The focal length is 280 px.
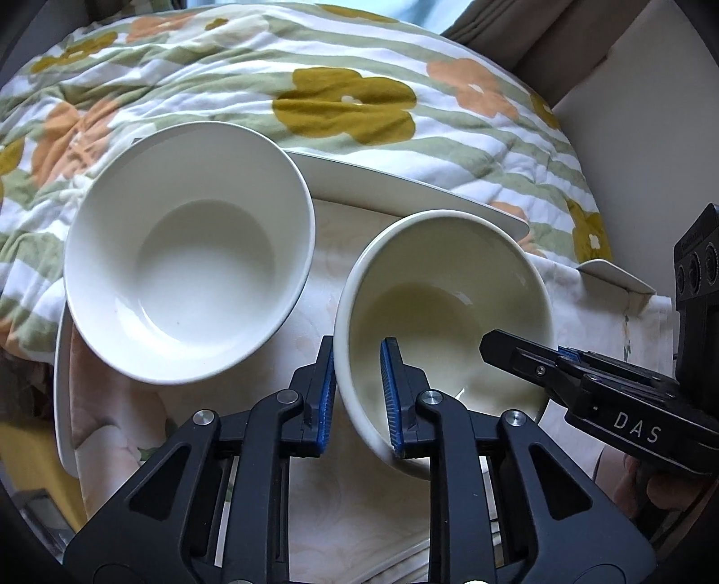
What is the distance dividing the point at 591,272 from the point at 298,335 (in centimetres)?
32.2

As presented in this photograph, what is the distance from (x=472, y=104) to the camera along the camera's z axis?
2.034 ft

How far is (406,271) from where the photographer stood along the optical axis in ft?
0.472

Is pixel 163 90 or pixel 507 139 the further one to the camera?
pixel 507 139

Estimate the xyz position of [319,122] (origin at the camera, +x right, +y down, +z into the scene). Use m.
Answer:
(-0.074, -0.285, 0.454)

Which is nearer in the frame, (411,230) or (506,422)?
(506,422)

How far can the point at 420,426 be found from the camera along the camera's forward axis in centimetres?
7.1

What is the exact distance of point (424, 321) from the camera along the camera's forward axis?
15.3 centimetres

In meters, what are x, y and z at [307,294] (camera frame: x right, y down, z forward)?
(-0.031, 0.011, 0.161)

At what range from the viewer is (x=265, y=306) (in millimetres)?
148

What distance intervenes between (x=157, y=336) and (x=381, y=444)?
12.9cm

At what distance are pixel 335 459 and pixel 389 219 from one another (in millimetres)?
157

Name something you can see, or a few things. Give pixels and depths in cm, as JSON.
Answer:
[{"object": "plate", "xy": [405, 189], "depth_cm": 16.4}, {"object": "cream cloth", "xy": [342, 243], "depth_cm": 17.2}, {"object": "white bowl", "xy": [189, 256], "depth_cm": 14.3}, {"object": "cream bowl", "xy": [445, 324], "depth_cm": 15.5}]

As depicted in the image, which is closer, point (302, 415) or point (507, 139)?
point (302, 415)

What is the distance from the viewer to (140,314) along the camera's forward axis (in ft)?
0.398

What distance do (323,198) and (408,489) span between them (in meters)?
0.201

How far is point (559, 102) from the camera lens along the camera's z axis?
2.958ft

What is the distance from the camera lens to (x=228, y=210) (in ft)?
0.503
